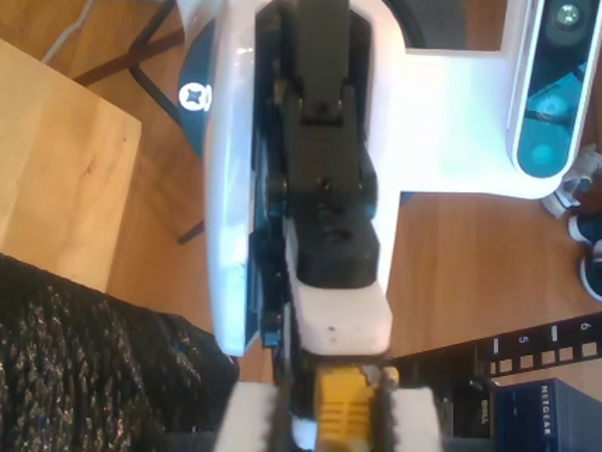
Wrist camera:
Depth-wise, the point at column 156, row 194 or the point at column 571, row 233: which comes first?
The point at column 156, row 194.

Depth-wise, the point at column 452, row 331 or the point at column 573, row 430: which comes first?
The point at column 573, row 430.

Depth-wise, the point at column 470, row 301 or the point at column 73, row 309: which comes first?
The point at column 73, row 309.

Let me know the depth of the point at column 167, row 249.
Around 5.9 ft.

